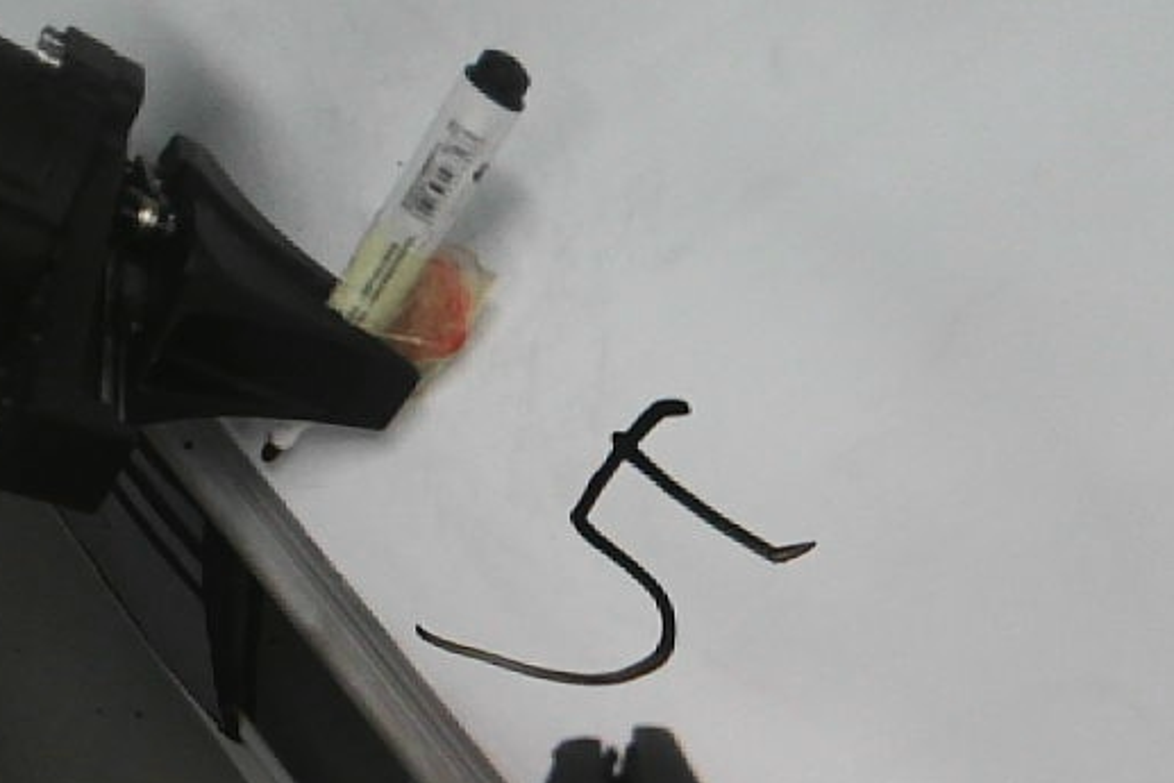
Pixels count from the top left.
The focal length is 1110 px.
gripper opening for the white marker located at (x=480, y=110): 1.6 cm
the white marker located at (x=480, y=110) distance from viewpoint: 26.3 cm
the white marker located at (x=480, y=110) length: 7.7 cm
